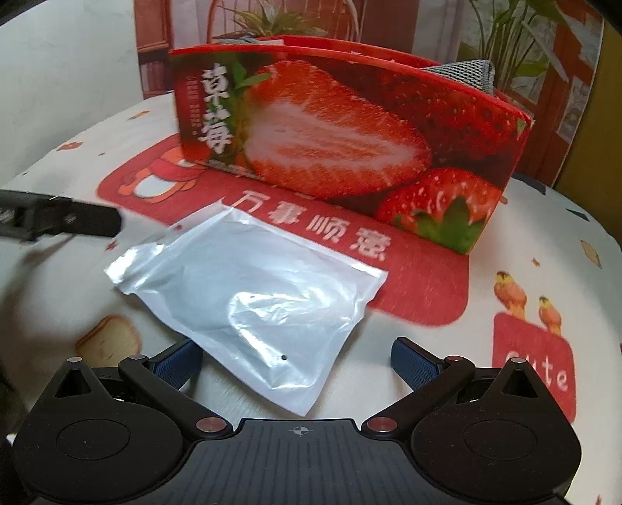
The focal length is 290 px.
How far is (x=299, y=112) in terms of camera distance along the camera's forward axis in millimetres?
201

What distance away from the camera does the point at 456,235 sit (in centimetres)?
20.8

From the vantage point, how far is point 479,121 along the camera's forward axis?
0.465ft

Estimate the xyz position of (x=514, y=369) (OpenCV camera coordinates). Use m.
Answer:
(0.069, 0.032, 0.069)

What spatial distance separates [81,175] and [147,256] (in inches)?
8.85

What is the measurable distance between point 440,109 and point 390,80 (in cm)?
3.8

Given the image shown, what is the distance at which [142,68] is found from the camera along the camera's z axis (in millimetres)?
711

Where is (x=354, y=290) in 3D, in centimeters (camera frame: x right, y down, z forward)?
(3.5, 1.4, 17.7)

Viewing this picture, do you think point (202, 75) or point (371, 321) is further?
point (202, 75)

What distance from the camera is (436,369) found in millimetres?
94

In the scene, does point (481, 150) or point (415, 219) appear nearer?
point (481, 150)

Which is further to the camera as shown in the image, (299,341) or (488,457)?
(299,341)

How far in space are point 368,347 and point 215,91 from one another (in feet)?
0.783

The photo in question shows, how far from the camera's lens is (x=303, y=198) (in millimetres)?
253

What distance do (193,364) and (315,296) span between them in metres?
0.079

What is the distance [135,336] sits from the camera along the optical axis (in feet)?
0.509

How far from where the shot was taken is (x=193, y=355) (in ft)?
0.452

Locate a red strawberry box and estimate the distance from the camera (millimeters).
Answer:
(350, 152), 206 millimeters

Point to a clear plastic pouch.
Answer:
[253, 295]
